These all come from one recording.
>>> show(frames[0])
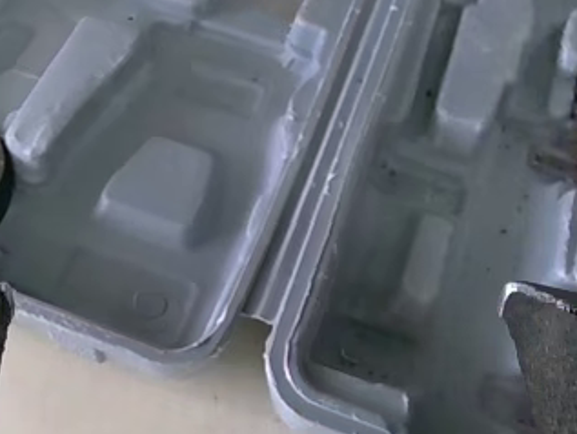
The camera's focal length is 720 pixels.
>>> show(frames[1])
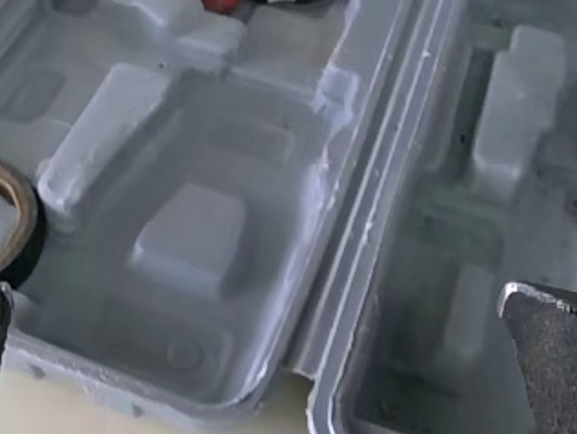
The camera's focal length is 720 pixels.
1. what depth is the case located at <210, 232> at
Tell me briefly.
Depth: 19.1 cm.
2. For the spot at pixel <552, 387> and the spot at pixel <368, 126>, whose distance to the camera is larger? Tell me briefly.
I'd go with the spot at pixel <368, 126>.
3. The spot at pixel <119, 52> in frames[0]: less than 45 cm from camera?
yep
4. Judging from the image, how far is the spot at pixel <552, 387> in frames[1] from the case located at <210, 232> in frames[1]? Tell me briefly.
My estimate is 11.1 cm.
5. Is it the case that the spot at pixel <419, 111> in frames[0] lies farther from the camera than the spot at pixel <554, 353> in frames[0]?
yep
